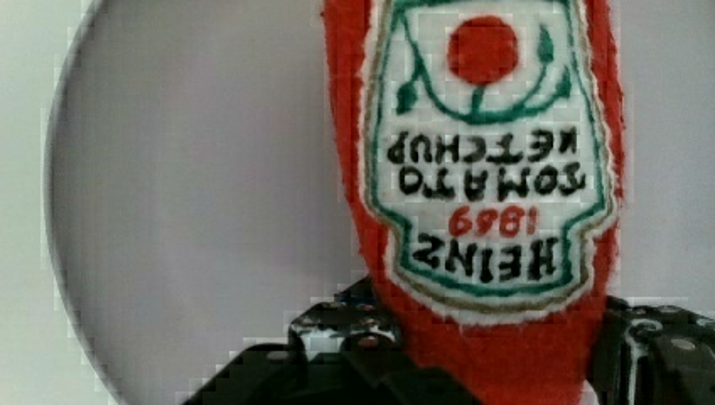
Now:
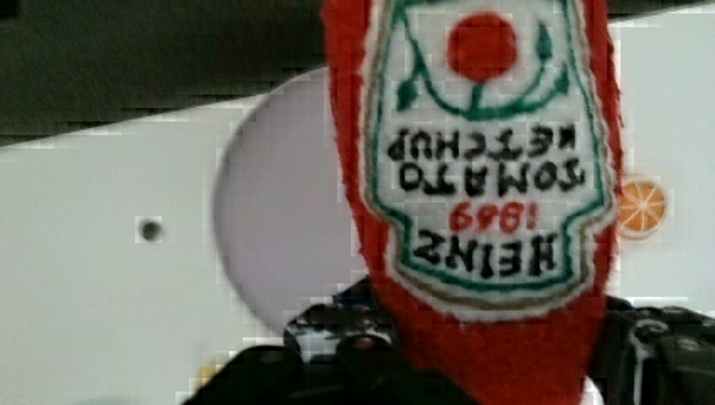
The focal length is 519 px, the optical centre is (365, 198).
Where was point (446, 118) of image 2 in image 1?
moved
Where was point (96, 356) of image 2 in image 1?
out of view
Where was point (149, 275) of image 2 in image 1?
out of view
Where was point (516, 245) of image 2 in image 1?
moved
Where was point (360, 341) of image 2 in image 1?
on the gripper
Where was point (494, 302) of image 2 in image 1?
moved
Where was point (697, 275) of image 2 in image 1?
out of view
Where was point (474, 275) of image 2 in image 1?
moved
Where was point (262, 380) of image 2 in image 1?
on the gripper
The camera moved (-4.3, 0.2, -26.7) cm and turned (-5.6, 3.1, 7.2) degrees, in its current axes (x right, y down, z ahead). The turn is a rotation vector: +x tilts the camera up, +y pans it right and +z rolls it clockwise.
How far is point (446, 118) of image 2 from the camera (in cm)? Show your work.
Same point in image 1: it moved, so can't triangulate
Depth by eye ≈ 12.3 cm
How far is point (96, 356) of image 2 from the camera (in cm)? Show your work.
Same point in image 1: out of view, so can't triangulate
Depth by eye ≈ 43.8 cm
